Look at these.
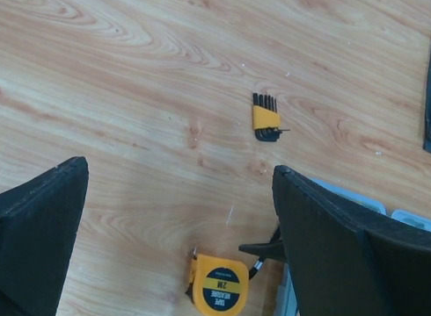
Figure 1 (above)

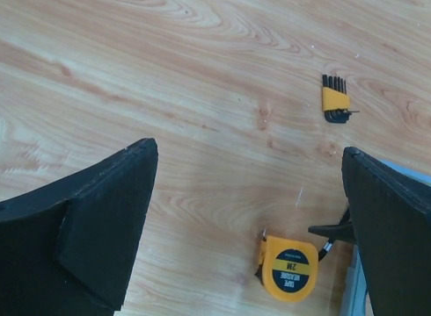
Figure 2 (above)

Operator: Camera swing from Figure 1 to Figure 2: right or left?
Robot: left
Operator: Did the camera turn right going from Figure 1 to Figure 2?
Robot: no
